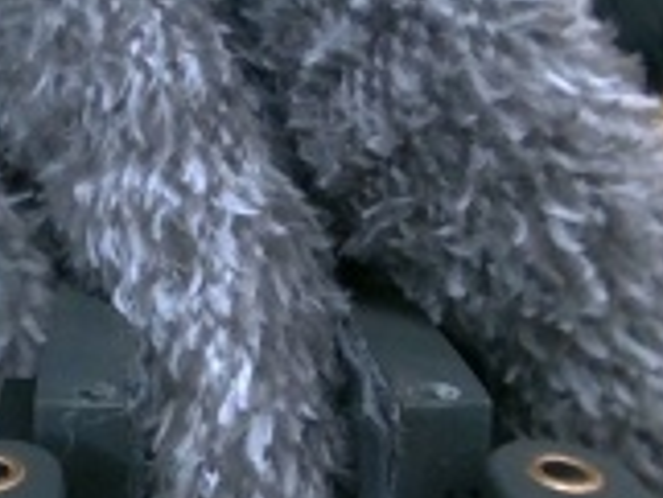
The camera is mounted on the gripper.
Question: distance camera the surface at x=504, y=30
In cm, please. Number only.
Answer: 8.5

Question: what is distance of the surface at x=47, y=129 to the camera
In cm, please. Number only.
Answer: 8.8

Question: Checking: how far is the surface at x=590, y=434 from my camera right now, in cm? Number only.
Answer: 8.8

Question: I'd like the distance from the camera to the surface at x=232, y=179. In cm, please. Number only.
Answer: 8.8

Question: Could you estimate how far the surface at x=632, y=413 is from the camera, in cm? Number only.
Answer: 8.7

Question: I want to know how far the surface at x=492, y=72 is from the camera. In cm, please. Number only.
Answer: 8.5

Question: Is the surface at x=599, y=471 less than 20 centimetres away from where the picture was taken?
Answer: yes

